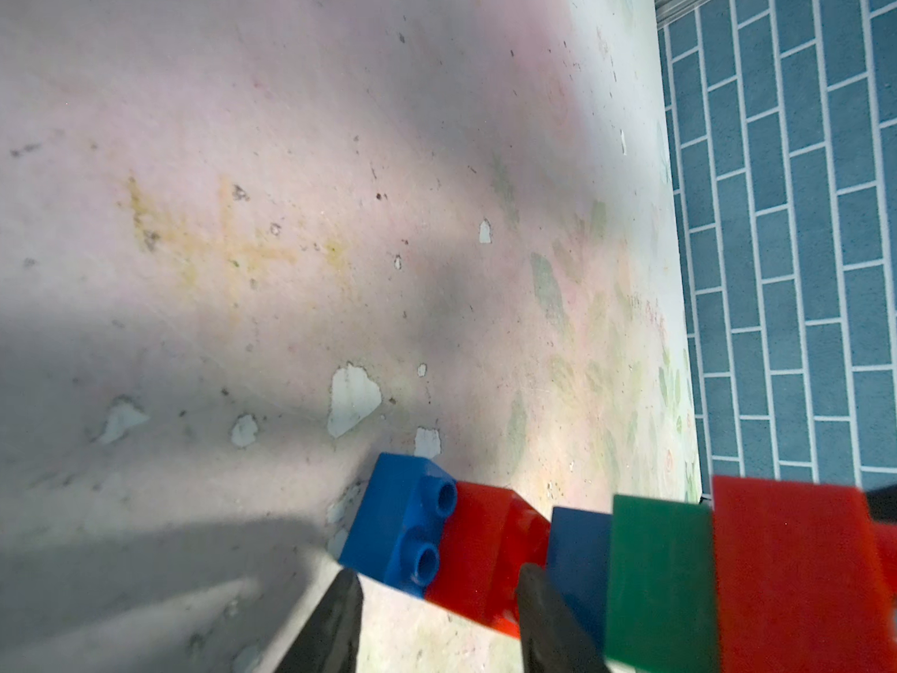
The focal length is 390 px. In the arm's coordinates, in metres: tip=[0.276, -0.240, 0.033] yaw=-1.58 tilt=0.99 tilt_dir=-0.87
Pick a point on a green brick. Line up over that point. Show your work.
Green brick: at (663, 619)
Where the gripper would land: (425, 566)
Gap right in the image ≈ 0.013 m
Gap up in the image ≈ -0.001 m
Image right, in the arm's axes = (cos(yaw), sin(yaw)) = (cos(-1.58), sin(-1.58)) = (-0.009, -1.000)
Image up, in the arm's axes = (-sin(yaw), cos(yaw)) = (1.000, -0.009)
Move = gap right × image right + gap up × image up = 0.013 × (-0.009, -1.000) + (-0.001) × (1.000, -0.009) = (-0.001, -0.013) m
Goal = tip + move = (0.276, -0.240) + (-0.001, -0.013) = (0.275, -0.253) m
Length of the move = √((-0.001)² + (-0.013)²) = 0.013 m
Lined up to begin with (within 0.02 m)? 0.013 < 0.02, so yes
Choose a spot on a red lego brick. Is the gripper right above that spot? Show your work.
Red lego brick: at (497, 534)
Where the gripper would land: (425, 566)
Gap right in the image ≈ 0.011 m
Gap up in the image ≈ 0.007 m
Image right, in the arm's axes = (cos(yaw), sin(yaw)) = (cos(-1.58), sin(-1.58)) = (-0.009, -1.000)
Image up, in the arm's axes = (-sin(yaw), cos(yaw)) = (1.000, -0.009)
Move = gap right × image right + gap up × image up = 0.011 × (-0.009, -1.000) + 0.007 × (1.000, -0.009) = (0.007, -0.011) m
Goal = tip + move = (0.276, -0.240) + (0.007, -0.011) = (0.283, -0.251) m
Length of the move = √(0.007² + (-0.011)²) = 0.013 m
Lined up (within 0.02 m)? 0.013 < 0.02, so yes
